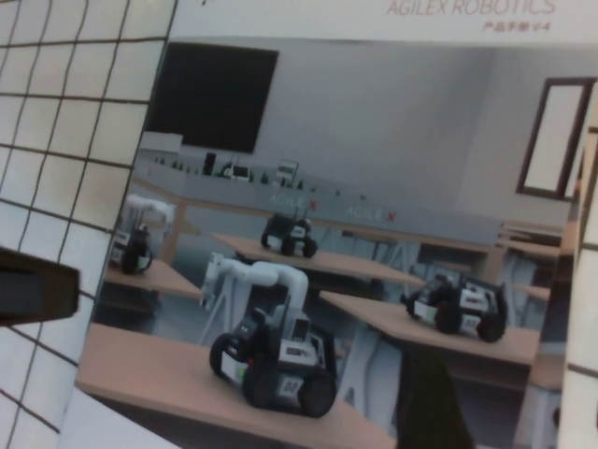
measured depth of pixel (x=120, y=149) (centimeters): 35.4
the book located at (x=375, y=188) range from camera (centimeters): 25.9
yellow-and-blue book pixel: No yellow-and-blue book in view.
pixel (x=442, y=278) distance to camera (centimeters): 23.6
